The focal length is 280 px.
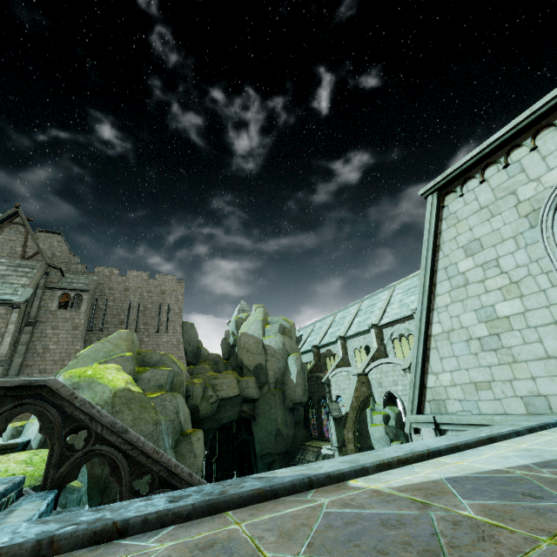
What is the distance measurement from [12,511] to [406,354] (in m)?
42.3

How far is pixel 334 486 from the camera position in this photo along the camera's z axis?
95.3 inches

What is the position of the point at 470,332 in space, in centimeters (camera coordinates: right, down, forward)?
(476, 133, 691)

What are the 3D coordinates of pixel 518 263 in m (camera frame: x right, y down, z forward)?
(5.34, -0.34, 6.20)

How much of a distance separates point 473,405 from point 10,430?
1889 cm

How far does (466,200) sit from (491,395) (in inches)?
191

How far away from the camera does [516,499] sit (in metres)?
1.84

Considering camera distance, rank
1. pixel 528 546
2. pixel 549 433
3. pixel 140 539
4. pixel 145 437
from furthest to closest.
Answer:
pixel 145 437 → pixel 549 433 → pixel 140 539 → pixel 528 546

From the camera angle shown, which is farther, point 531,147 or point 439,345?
point 439,345

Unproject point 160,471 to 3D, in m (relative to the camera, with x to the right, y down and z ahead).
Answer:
(-1.71, 2.80, 4.04)

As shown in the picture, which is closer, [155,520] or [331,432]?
[155,520]

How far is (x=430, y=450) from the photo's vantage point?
3.12 meters

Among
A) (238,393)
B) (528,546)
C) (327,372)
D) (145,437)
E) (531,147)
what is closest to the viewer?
(528,546)

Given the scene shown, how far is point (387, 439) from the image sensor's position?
23484 mm

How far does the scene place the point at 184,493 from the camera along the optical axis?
2244mm

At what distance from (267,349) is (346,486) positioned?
32.9m

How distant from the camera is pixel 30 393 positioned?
12.3ft

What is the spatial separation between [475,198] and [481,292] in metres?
2.44

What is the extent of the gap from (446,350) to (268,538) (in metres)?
7.34

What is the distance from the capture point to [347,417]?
987 inches

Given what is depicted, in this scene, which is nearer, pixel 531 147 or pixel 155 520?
pixel 155 520

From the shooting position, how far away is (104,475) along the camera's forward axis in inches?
392

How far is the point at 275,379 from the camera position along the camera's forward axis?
33000 millimetres
